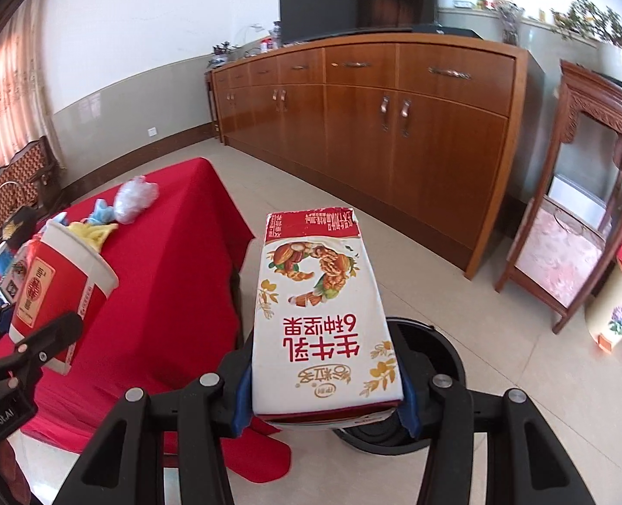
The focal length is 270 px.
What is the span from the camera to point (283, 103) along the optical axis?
1.273 m

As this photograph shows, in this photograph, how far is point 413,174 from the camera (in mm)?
858

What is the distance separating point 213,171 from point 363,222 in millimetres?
707

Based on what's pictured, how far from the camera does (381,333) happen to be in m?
0.091

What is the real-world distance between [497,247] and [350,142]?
0.775 metres

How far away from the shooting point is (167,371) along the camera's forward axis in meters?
0.199

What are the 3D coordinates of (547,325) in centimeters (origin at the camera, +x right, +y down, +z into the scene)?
(80.9, 24.7, 61.1)

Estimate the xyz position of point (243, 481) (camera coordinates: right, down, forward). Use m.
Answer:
(-0.157, 0.500, 0.408)

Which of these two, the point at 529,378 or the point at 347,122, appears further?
the point at 347,122

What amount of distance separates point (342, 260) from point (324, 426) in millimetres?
73

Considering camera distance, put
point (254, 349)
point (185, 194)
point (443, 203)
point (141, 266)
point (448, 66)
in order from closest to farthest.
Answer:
1. point (254, 349)
2. point (141, 266)
3. point (185, 194)
4. point (448, 66)
5. point (443, 203)

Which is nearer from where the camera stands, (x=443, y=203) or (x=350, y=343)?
(x=350, y=343)

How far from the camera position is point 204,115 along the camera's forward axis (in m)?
2.460

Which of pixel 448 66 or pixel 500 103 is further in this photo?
pixel 448 66

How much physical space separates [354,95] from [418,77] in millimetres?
303

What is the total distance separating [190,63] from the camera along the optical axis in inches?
79.67

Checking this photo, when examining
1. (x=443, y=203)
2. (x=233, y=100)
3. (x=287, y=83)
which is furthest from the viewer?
(x=233, y=100)

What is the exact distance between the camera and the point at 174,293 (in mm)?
273

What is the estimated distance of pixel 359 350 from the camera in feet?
0.285

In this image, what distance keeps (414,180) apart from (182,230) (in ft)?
2.576

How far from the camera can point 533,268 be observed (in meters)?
0.632

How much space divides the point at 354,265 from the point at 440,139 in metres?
0.784

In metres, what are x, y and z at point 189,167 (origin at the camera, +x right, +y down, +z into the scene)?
(-0.275, -0.191, 0.531)
